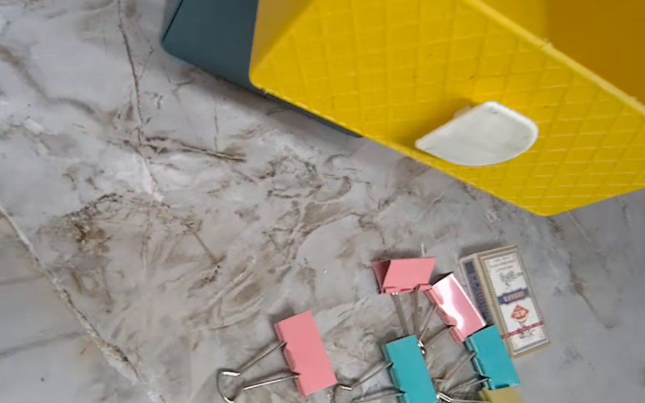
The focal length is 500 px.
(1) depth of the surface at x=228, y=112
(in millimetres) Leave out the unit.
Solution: 386
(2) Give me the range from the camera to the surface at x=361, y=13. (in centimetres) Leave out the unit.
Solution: 18.1
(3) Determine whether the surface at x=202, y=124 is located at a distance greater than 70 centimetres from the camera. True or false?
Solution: false
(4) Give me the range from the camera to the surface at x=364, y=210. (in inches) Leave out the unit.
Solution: 17.3
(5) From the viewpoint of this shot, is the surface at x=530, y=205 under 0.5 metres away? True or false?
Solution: true
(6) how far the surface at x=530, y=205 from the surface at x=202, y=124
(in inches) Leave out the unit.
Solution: 8.3
